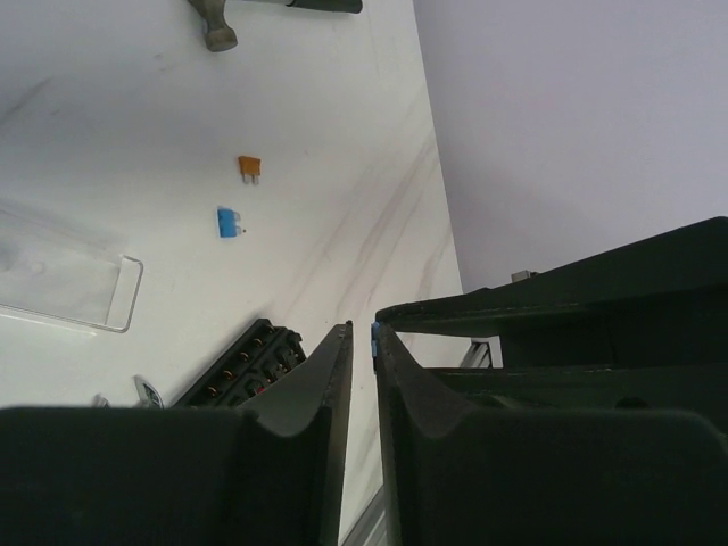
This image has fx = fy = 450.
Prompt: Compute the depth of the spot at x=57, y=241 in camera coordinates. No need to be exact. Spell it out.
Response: Twenty-one centimetres.

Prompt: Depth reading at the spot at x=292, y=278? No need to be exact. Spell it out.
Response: Thirty-six centimetres.

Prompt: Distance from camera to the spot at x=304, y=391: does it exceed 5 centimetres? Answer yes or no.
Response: Yes.

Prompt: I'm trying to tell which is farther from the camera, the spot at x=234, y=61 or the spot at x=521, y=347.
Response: The spot at x=234, y=61.

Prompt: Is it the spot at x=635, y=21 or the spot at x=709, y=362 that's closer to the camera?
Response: The spot at x=709, y=362.

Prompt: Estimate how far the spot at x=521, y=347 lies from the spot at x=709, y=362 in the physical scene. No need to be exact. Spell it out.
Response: Seven centimetres.

